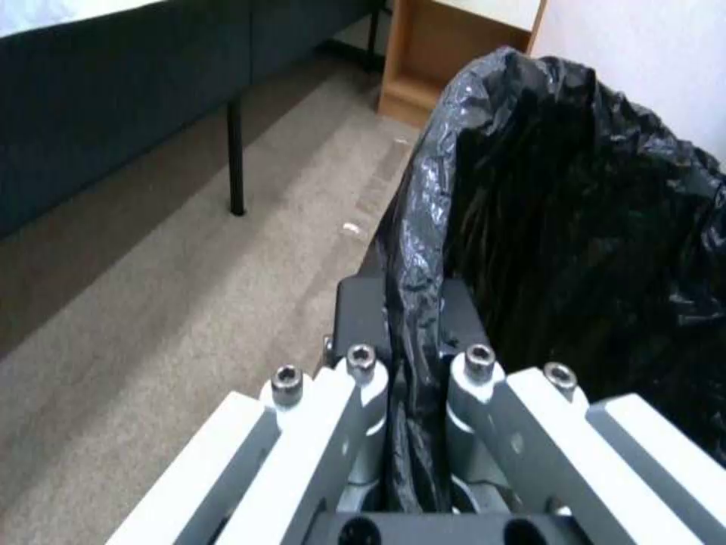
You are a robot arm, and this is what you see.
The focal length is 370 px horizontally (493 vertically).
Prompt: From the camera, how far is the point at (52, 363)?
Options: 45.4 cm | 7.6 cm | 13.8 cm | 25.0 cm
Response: 45.4 cm

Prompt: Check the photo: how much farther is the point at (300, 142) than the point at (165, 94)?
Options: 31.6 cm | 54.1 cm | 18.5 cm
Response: 54.1 cm

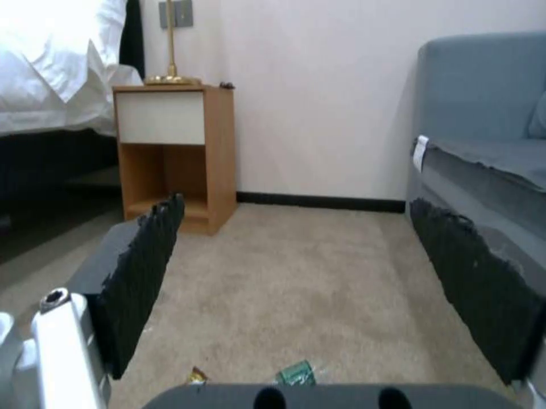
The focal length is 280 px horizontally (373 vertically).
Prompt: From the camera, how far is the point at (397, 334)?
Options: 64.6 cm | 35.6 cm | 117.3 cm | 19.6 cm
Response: 64.6 cm

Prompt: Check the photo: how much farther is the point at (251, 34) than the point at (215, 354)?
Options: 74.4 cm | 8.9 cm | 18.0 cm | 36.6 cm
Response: 74.4 cm

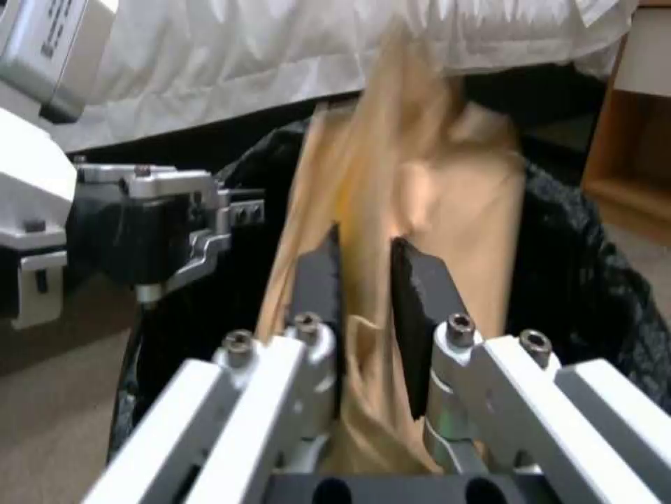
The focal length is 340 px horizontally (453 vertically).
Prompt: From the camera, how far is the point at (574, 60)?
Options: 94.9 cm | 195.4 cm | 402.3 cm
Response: 94.9 cm

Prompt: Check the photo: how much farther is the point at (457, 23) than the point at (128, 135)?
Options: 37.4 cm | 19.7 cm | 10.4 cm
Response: 19.7 cm

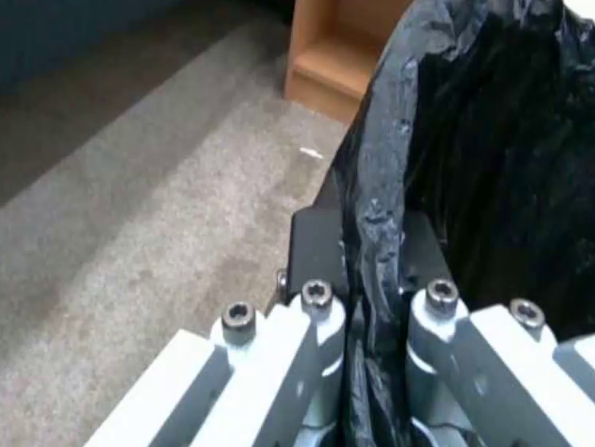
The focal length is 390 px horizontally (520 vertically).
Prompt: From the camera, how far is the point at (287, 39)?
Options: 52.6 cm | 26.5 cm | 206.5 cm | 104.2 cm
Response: 104.2 cm

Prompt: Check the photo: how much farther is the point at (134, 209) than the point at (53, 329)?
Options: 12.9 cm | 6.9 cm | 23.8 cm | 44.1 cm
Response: 12.9 cm

